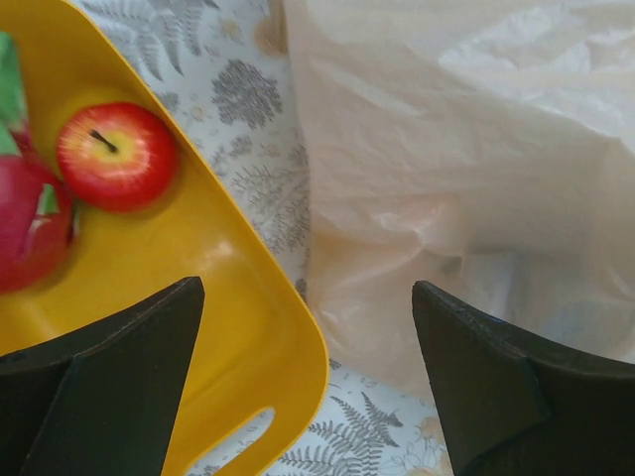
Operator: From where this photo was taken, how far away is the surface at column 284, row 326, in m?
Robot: That's 0.334 m.
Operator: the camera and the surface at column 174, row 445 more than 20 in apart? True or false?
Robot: false
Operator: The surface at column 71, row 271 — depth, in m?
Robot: 0.320 m from the camera.
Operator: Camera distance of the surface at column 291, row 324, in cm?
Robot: 33.0 cm, roughly.
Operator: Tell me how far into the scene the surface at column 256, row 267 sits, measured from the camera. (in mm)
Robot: The depth is 331 mm.
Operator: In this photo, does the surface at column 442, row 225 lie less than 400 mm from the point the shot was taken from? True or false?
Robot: true
